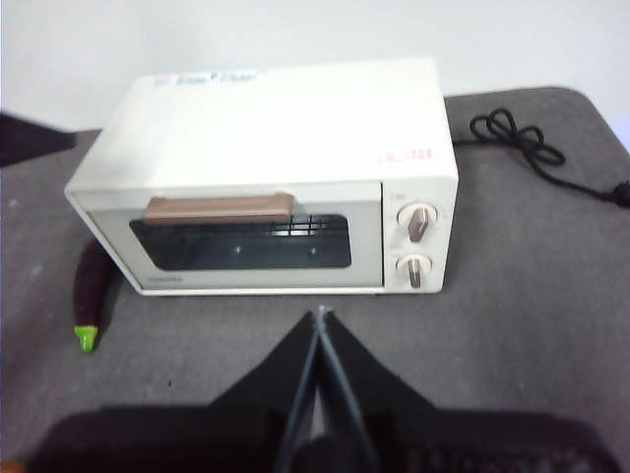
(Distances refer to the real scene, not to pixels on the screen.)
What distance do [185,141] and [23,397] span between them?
1.118 feet

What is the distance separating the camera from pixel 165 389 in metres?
0.484

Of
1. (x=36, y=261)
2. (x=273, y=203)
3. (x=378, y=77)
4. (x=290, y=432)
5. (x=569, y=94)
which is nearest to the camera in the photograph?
(x=290, y=432)

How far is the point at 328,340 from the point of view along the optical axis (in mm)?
108

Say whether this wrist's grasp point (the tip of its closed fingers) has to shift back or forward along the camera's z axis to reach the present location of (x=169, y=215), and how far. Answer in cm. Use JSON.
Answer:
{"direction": "forward", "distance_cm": 25.9}

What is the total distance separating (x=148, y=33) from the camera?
721 millimetres

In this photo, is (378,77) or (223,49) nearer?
(378,77)

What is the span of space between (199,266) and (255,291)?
0.071 metres

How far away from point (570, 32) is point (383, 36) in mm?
303

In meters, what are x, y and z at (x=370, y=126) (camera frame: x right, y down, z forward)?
(0.046, -0.105, 0.429)

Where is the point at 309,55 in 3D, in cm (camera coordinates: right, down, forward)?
(-2.2, -30.4, 75.3)

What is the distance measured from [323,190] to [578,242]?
36.8cm

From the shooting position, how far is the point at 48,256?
2.087ft

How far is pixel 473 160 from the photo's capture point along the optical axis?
0.689m

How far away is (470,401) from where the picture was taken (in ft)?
1.463

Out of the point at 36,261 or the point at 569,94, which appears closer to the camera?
the point at 36,261

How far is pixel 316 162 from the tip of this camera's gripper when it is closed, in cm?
28.3

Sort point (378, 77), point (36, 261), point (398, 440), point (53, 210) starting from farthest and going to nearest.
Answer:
point (53, 210)
point (36, 261)
point (378, 77)
point (398, 440)

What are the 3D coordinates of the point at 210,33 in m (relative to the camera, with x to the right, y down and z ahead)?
(-0.182, -0.327, 0.722)

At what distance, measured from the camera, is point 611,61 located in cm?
75.9

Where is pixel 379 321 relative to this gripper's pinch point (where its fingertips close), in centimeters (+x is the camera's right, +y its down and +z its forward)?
(6.6, 7.5, 38.2)

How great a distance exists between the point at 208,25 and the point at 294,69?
28.2cm

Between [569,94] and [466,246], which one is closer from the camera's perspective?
[466,246]

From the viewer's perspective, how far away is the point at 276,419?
6.6 cm

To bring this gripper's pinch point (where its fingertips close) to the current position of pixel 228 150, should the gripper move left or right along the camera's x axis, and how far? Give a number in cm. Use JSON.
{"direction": "left", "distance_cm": 9.0}

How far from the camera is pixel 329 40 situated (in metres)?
0.734

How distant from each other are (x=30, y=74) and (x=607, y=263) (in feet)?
3.076
